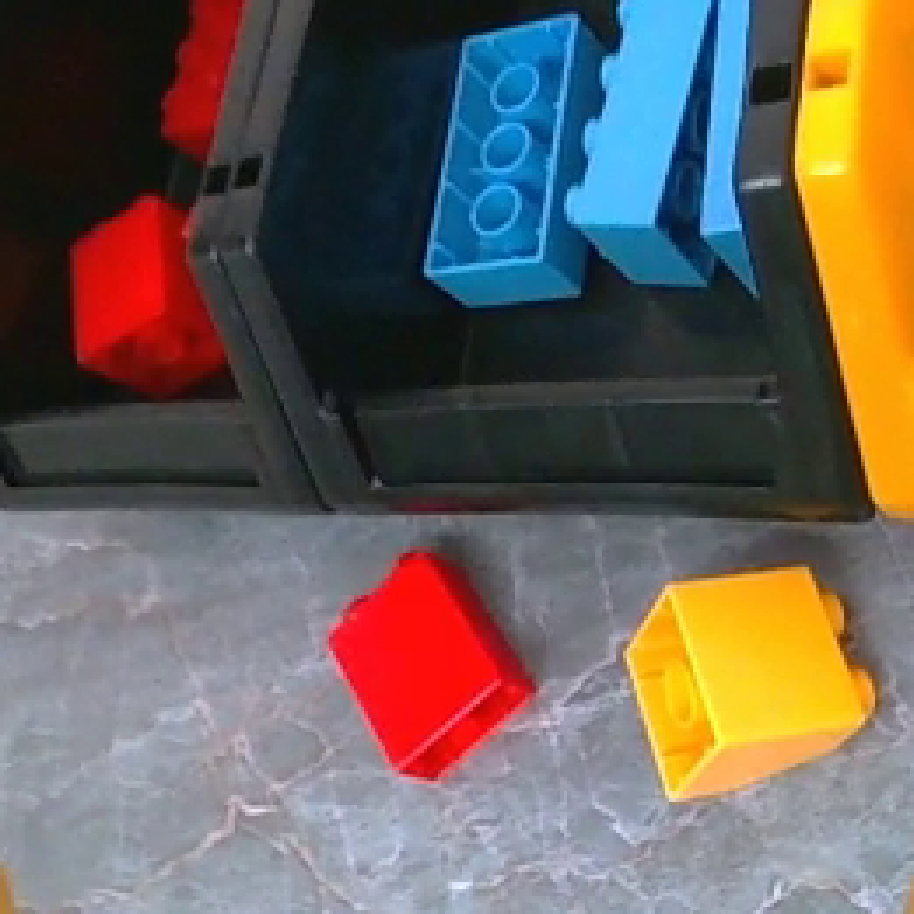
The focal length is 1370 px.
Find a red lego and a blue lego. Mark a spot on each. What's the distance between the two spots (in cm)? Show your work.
Red lego: at (421, 653), depth ≈ 29.5 cm
Blue lego: at (499, 243), depth ≈ 30.9 cm
Offset across the image ≈ 9.1 cm
Depth offset = 30.9 - 29.5 = 1.4 cm
Total distance = √(offset across the image² + depth offset²) = √(9.1² + 1.4²) = 9.2 cm
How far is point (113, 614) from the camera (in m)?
0.37
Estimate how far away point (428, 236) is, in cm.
32.6
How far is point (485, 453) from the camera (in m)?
0.28
